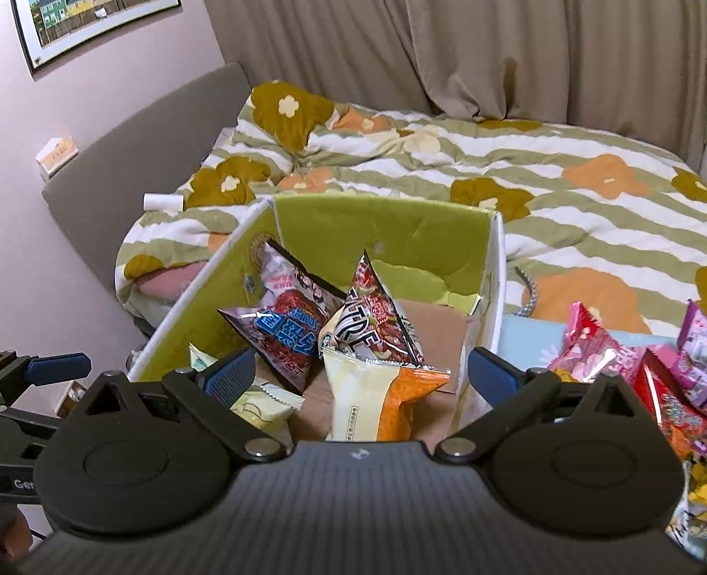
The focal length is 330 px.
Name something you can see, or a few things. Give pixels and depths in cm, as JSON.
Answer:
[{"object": "flowered quilt", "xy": [488, 153], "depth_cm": 88.9}]

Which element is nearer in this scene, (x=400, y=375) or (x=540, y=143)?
(x=400, y=375)

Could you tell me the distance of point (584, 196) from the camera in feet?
2.150

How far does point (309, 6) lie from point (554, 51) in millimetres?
971

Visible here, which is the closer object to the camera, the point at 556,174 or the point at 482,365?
the point at 482,365

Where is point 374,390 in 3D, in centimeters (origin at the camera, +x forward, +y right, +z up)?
(23.0, 1.5, -7.3)

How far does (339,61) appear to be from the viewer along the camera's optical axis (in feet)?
3.880

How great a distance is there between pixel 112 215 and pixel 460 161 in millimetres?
1150

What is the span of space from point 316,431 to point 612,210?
80.4 cm

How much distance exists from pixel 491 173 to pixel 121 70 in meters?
1.352

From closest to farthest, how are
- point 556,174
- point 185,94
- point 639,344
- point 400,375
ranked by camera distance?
1. point 400,375
2. point 639,344
3. point 556,174
4. point 185,94

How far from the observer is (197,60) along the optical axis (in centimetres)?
112.5

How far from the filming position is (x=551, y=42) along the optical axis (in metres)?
0.764

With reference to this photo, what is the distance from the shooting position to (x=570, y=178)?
2.381 feet

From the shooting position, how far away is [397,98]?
123.8 cm

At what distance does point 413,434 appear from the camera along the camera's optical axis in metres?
0.274

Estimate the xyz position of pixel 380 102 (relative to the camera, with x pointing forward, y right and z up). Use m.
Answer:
(1.283, 0.113, 0.803)

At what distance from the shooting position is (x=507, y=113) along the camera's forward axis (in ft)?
3.470
